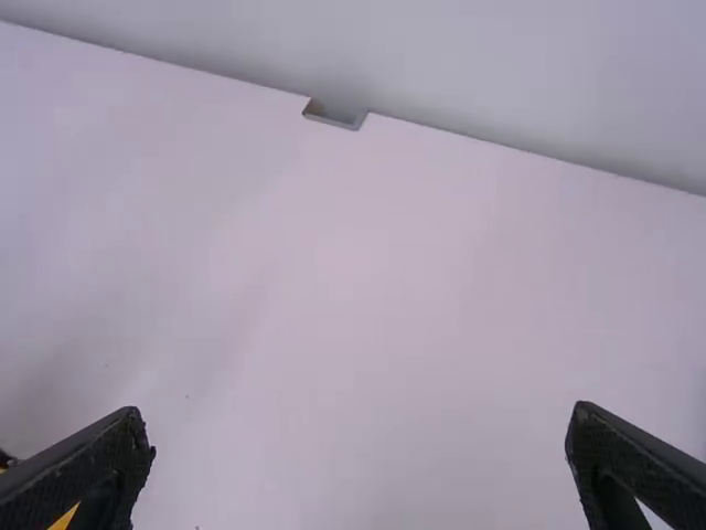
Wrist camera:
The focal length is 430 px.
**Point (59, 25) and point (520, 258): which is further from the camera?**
Point (59, 25).

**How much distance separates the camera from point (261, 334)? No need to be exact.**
327 millimeters.

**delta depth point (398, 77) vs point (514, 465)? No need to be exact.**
152 millimeters.

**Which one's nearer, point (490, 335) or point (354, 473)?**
Point (354, 473).

